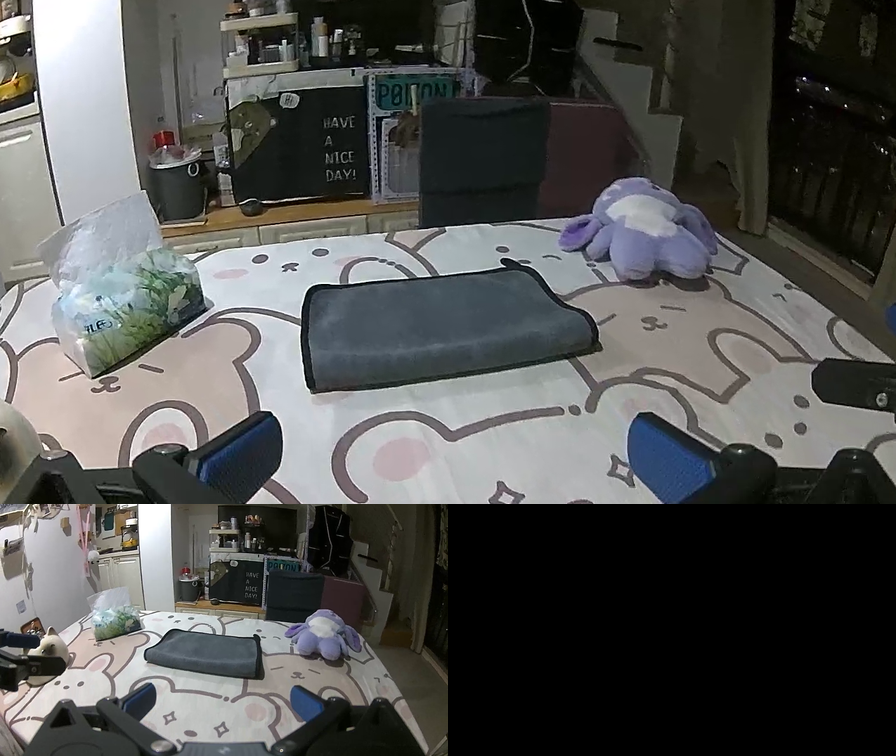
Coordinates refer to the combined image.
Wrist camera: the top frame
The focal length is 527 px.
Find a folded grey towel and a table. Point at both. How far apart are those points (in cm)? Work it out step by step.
Folded grey towel: at (443, 326), depth: about 55.5 cm
Table: at (455, 455), depth: about 41.9 cm
Gap in the image plane: about 9.9 cm
Depth gap = 55.5 - 41.9 = 13.6 cm
Distance = sqrt(gap in the image plane^2 + depth gap^2) = sqrt(9.9^2 + 13.6^2) = 16.8 cm
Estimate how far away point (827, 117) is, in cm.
231.5
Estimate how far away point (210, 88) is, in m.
2.244
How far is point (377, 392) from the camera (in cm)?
48.4
